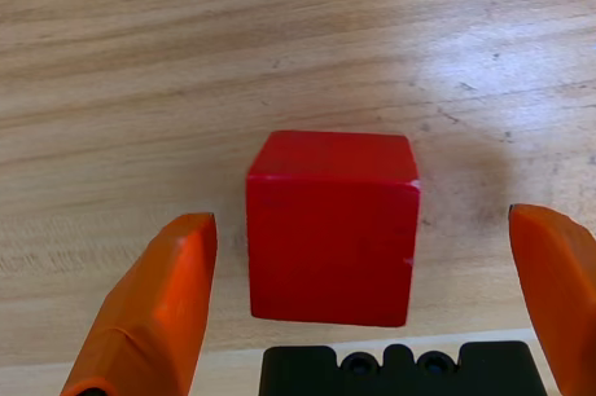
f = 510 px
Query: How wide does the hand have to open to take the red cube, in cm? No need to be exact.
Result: 4 cm
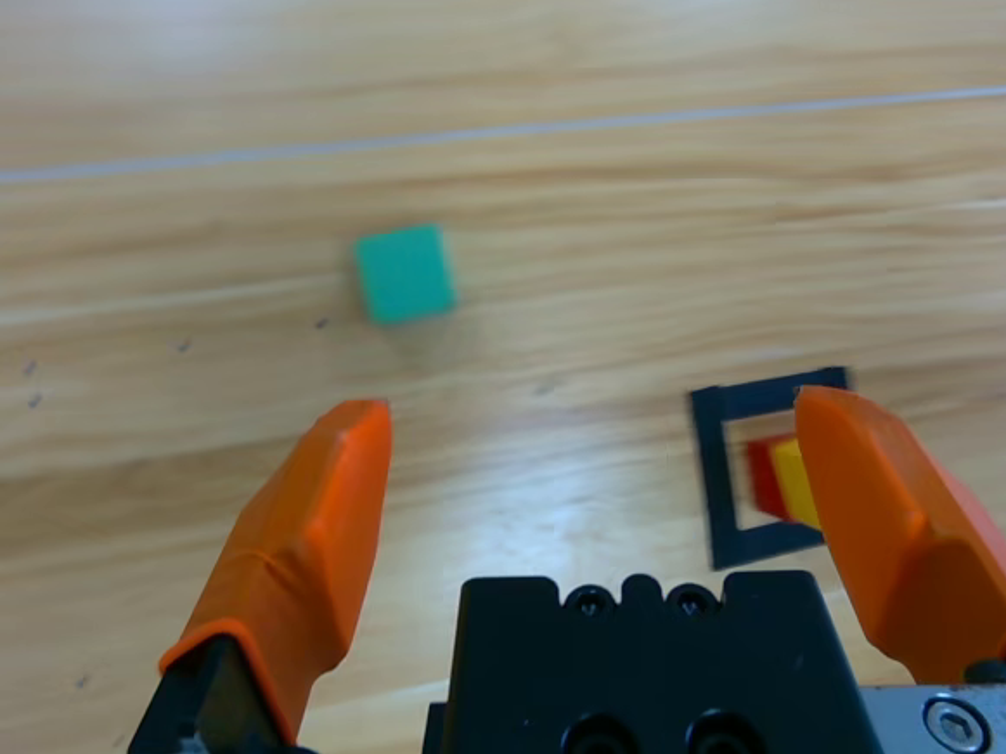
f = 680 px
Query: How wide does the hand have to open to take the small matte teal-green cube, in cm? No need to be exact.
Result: 4 cm
